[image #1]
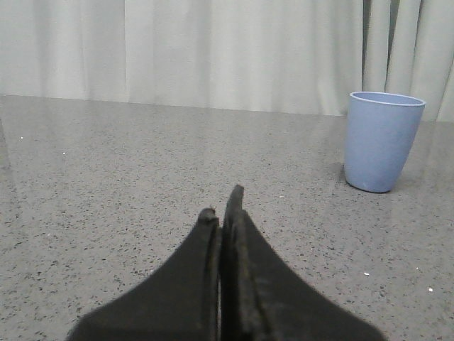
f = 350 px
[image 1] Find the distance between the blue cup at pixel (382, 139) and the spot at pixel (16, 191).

Around 38.3 cm.

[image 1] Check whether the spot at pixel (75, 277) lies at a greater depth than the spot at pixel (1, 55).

no

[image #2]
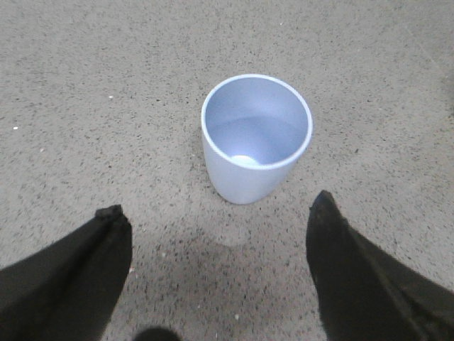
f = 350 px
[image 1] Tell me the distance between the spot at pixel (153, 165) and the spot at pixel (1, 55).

~54.2 cm

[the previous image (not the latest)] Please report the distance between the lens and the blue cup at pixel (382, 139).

It's roughly 37.3 cm from the lens.

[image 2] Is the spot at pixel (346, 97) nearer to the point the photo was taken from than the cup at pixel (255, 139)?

no

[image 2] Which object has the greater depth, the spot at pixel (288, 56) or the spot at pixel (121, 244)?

The spot at pixel (288, 56) is deeper.

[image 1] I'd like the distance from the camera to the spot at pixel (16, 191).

The depth is 35.5 cm.

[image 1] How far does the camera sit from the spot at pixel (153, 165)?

44.8 cm, roughly.

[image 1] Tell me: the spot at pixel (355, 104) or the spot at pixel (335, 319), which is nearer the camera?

The spot at pixel (335, 319) is closer to the camera.

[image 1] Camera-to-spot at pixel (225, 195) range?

Maybe 37.6 cm.

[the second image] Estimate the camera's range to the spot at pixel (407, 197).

33.8 cm from the camera.

